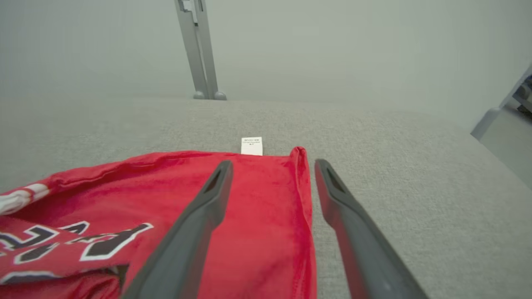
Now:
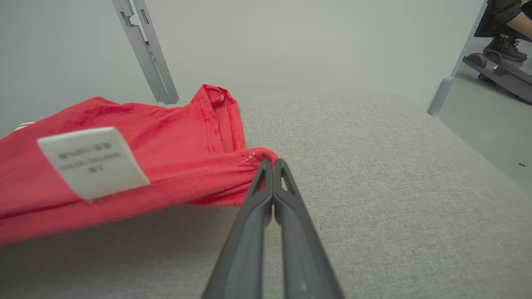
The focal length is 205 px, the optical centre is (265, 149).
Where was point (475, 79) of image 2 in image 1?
[516, 110]
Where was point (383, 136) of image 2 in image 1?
[454, 176]
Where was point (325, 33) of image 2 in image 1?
[380, 44]
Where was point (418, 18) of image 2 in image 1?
[480, 43]
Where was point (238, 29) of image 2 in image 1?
[292, 28]
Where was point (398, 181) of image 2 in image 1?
[475, 231]
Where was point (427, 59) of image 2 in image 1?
[479, 86]
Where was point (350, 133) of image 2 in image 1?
[420, 167]
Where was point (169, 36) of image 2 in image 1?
[221, 25]
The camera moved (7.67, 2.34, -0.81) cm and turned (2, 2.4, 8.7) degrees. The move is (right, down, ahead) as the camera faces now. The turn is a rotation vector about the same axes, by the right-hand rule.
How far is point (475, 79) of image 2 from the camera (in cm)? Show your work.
In image 1: (516, 110)
Lens distortion: too large to triangulate
Depth by eye ≈ 119.1 cm
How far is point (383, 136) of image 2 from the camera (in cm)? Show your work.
In image 1: (454, 176)
Lens distortion: too large to triangulate
Depth by eye ≈ 27.0 cm
